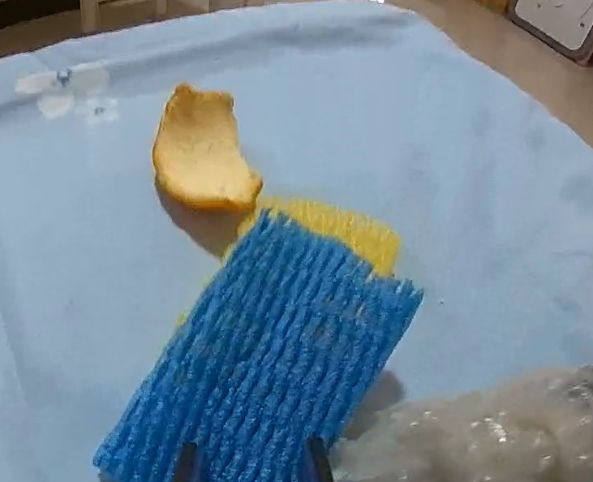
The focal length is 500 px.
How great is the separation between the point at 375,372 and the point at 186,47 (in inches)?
8.66

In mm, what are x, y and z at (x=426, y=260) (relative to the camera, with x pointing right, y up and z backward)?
(50, -7, -190)

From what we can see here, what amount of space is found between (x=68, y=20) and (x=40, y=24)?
3.90 inches

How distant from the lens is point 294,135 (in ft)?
0.773

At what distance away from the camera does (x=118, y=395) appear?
13.4 centimetres

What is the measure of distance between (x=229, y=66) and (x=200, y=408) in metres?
0.210

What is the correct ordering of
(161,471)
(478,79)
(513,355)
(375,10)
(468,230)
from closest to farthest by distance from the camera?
(161,471) < (513,355) < (468,230) < (478,79) < (375,10)

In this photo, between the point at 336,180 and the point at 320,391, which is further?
the point at 336,180

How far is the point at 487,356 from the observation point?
16.3 centimetres

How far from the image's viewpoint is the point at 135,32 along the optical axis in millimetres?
268

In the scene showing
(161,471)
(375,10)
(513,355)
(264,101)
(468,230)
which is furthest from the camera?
(375,10)

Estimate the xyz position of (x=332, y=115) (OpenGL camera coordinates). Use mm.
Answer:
(19, 65, -253)

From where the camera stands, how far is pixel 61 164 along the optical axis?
0.660 ft

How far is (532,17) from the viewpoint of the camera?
2.158 metres

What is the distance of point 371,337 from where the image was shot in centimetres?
12.9

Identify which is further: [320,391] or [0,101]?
[0,101]

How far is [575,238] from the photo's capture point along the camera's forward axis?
21.8 cm

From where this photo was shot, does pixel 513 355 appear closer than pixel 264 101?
Yes

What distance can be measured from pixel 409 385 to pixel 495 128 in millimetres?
188

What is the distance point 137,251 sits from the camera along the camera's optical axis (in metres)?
0.174

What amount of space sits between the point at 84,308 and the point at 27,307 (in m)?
0.021

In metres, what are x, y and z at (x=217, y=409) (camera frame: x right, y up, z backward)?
(-0.019, -0.042, -0.118)

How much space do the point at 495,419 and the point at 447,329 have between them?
0.064m
